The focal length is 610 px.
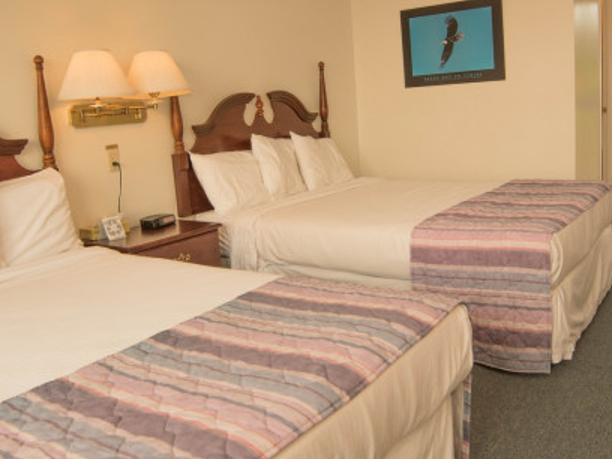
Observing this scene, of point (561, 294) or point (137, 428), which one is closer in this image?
point (137, 428)

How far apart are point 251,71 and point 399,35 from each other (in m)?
1.40

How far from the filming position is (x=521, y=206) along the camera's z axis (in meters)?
2.92

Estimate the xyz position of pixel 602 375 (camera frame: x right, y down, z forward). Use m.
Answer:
(1.22, 0.60, 2.52)

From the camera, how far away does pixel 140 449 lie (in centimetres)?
107

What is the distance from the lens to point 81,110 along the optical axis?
9.66 feet

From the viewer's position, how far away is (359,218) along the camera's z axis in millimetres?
2987

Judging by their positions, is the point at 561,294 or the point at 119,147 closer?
the point at 561,294

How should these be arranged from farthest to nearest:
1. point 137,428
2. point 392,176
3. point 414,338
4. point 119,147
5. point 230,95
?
point 392,176
point 230,95
point 119,147
point 414,338
point 137,428

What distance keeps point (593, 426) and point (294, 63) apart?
3.07 m

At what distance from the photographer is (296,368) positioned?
1340mm

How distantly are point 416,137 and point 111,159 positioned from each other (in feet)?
8.39

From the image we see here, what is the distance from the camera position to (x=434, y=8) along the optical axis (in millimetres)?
4453

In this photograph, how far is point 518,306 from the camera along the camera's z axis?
2508 millimetres

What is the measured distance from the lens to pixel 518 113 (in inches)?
170

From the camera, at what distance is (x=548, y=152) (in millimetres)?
4259

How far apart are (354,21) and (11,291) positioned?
3.65 meters

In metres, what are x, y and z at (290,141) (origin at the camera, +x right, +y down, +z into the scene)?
(-0.10, -0.59, 4.04)

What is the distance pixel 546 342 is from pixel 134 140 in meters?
2.24

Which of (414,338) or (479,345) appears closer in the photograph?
(414,338)

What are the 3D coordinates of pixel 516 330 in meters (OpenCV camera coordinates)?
(0.87, 0.42, 2.54)

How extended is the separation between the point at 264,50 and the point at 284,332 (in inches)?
114

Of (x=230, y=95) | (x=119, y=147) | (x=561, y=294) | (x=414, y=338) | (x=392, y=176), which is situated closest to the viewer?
(x=414, y=338)
